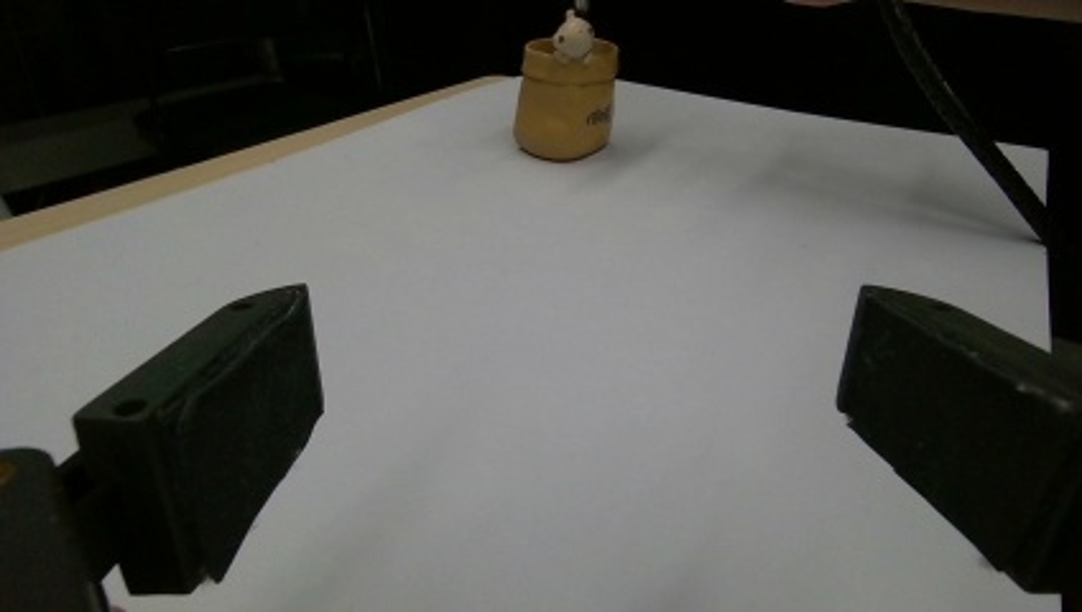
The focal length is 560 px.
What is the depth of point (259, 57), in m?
1.50
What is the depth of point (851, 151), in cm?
48.0
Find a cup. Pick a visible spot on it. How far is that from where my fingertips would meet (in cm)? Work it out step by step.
Where the fingertips would meet: pixel (590, 316), depth ~ 11.2 cm
Cup: pixel (570, 105), depth ~ 41.8 cm
Forward = object depth - fingertip depth = 41.8 - 11.2 = 30.6 cm
Right of the fingertips ~ 1.2 cm
Down from the fingertips ~ -15.4 cm
Total distance = sqrt(forward**2 + right**2 + down**2) = sqrt(30.6**2 + 1.2**2 + (-15.4)**2) = 34.3 cm
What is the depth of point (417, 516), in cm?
18.6
